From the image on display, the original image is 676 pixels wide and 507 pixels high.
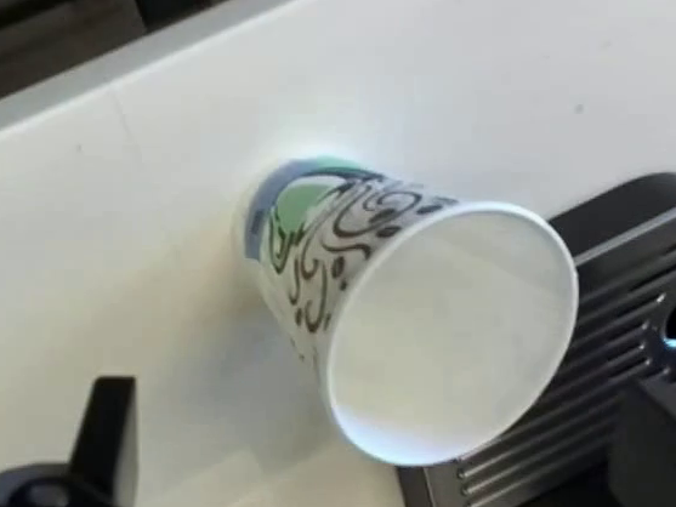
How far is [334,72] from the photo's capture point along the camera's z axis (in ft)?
1.169

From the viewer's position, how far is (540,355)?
30.4cm

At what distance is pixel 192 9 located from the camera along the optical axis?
43.7 cm

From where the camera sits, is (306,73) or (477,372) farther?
(306,73)

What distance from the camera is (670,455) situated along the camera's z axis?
14.8cm

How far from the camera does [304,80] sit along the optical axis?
0.352 metres

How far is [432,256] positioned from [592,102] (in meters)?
0.131

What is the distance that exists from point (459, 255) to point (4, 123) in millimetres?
170

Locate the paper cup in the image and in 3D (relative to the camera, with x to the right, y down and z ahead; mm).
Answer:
(314, 257), at (-8, 1, 286)

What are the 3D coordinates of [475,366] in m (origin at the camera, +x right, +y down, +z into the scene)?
(0.046, 0.039, 0.315)

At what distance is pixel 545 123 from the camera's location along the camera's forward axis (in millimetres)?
411

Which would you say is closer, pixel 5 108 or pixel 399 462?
pixel 399 462

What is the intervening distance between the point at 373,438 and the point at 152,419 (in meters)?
0.132

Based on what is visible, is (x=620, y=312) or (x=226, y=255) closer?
(x=226, y=255)

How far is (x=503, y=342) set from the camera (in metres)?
0.313

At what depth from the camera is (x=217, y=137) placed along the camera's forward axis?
343 mm

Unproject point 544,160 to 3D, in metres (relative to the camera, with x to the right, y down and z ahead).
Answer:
(0.090, -0.041, 0.420)

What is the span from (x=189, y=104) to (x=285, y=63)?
4.1cm
